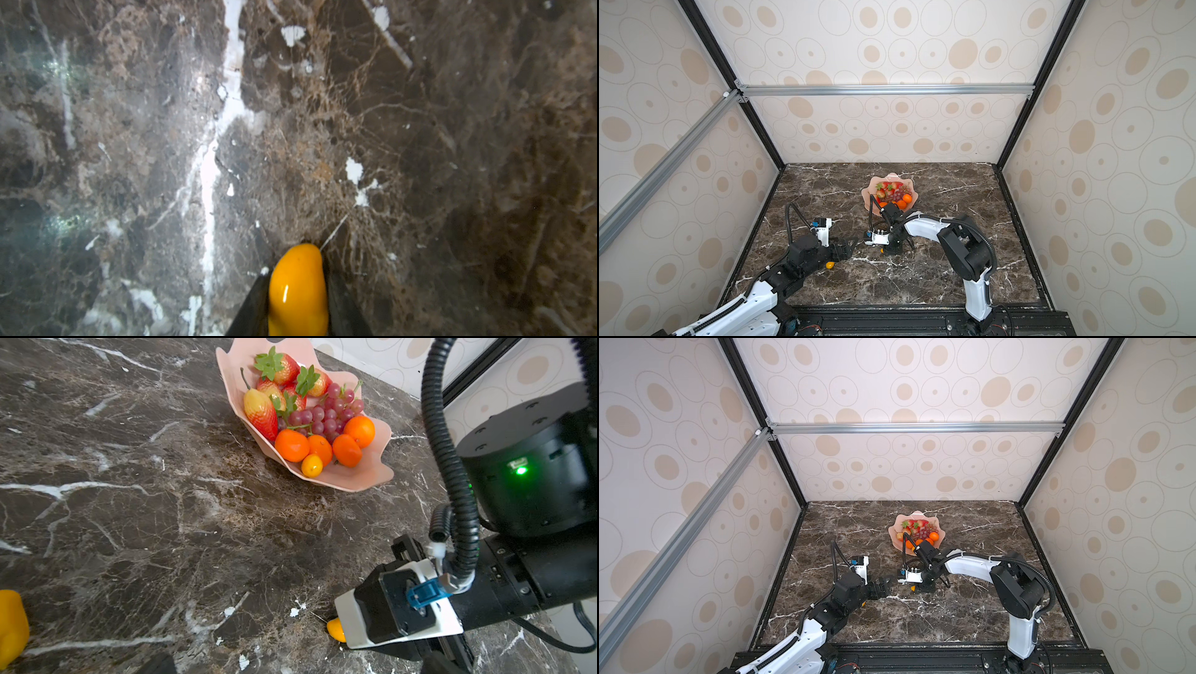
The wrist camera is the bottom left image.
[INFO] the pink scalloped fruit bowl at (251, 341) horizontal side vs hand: Left.
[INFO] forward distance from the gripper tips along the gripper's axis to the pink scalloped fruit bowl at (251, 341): 0.317 m.
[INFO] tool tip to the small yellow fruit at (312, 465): 0.236 m.
